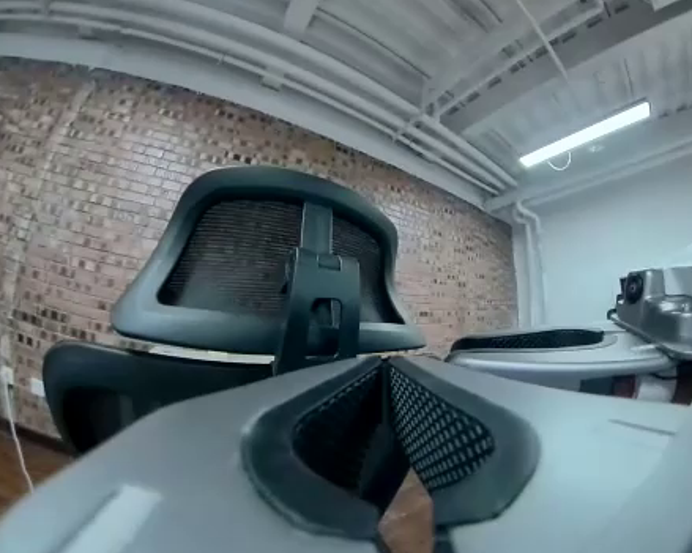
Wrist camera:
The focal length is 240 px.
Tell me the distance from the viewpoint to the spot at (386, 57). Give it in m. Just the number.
1.36
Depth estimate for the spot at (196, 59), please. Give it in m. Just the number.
1.20
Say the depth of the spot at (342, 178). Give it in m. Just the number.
1.74
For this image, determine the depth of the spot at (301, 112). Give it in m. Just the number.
1.60
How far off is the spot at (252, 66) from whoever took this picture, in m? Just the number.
1.19
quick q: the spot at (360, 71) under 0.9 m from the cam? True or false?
false
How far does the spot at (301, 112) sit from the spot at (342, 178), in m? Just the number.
0.63
